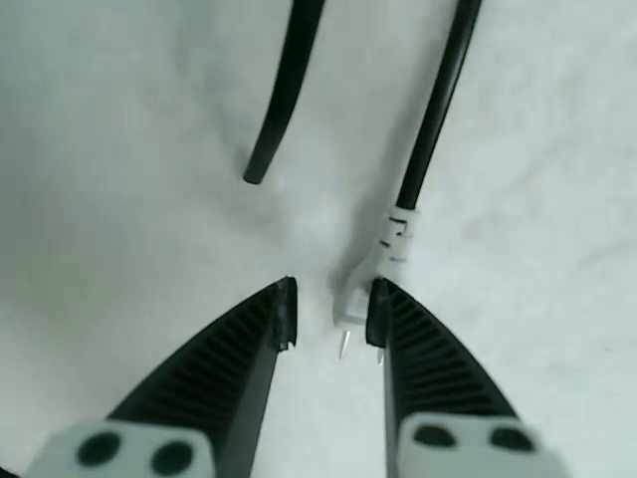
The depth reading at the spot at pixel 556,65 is 4 in.
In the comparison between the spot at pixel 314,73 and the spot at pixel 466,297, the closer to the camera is the spot at pixel 314,73.
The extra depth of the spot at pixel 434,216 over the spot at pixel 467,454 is 2 in.
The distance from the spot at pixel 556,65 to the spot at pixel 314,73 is 2 in.
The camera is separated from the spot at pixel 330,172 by 5 in.
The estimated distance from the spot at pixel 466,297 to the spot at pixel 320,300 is 2 in.
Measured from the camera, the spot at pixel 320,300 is 5 in away.
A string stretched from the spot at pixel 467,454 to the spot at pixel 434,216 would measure 3 in.
